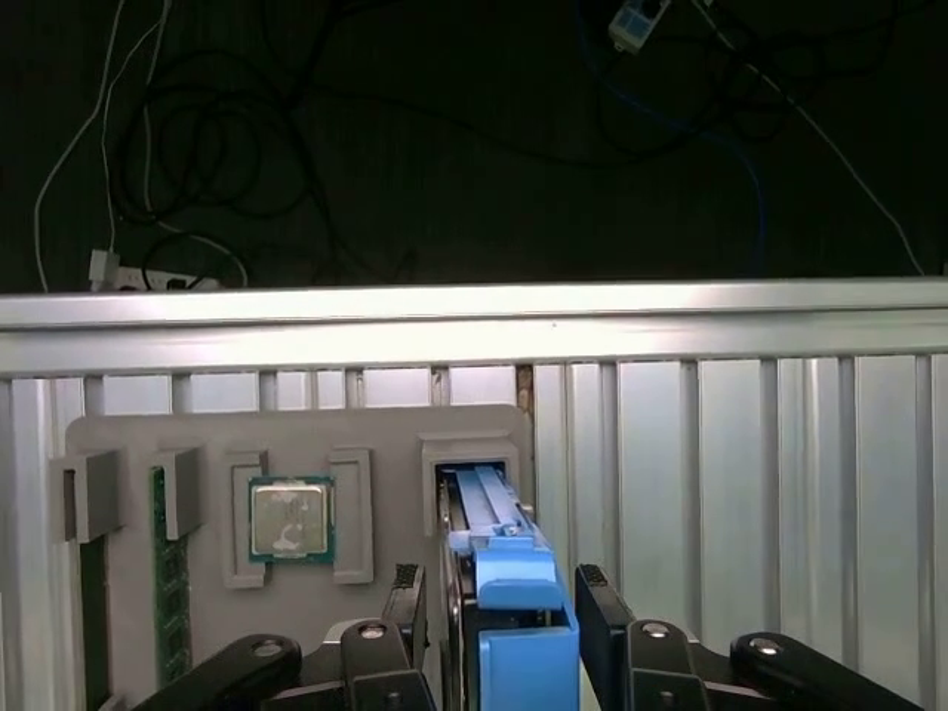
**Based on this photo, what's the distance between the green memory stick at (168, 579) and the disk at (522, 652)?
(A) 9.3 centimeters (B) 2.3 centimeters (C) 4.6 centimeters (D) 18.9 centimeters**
D

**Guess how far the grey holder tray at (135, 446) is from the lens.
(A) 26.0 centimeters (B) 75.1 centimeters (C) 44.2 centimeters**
A

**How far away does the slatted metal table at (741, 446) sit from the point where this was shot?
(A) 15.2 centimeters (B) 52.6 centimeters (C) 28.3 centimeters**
C

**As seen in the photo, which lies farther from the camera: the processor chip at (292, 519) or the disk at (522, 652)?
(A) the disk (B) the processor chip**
B

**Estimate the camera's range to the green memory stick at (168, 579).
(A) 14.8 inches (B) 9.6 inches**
B

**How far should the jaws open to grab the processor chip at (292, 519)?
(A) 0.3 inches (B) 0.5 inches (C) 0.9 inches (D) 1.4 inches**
D

